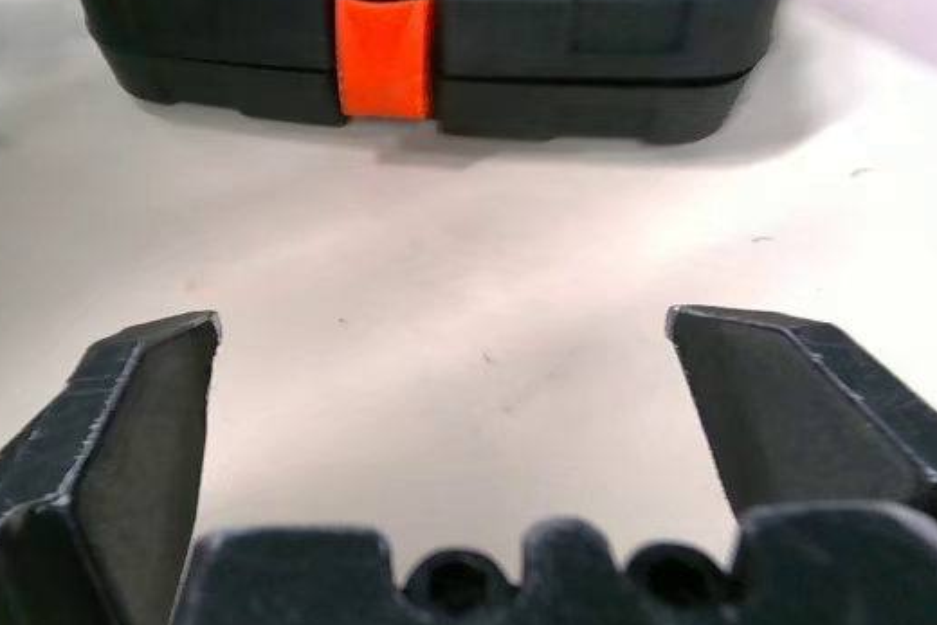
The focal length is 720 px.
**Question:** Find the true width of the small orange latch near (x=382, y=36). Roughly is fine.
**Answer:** That'd be about 3 cm.

